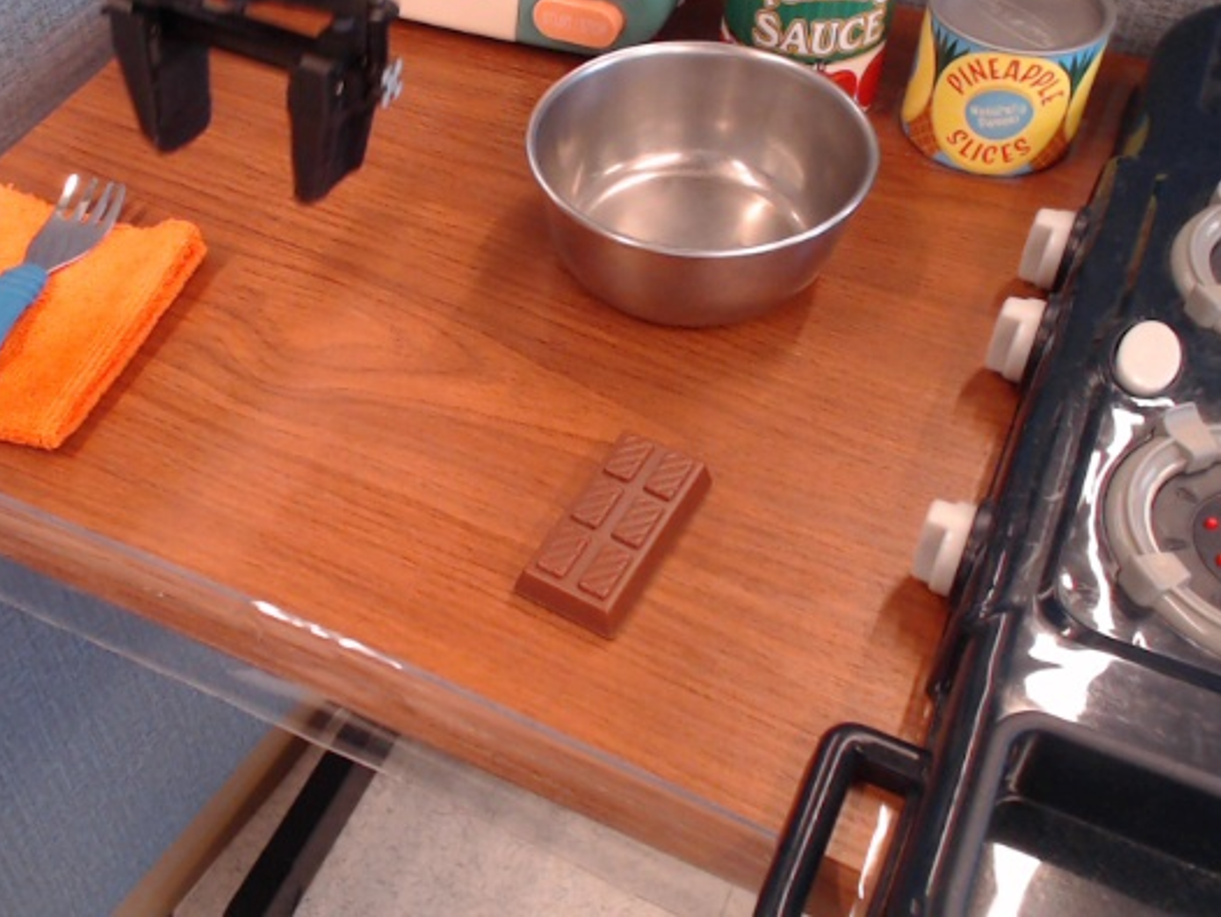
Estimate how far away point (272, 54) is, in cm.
41.0
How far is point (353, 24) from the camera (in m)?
0.40
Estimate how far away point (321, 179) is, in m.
0.42
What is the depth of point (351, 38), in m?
0.39
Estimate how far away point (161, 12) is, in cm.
42.0
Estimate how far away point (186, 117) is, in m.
0.45
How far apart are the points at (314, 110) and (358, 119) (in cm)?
2.8
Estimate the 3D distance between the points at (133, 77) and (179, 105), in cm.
1.9
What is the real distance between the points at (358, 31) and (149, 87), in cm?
7.4
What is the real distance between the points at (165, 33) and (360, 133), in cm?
6.5
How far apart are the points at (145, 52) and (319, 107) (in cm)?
6.2
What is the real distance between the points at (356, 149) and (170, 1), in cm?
7.0
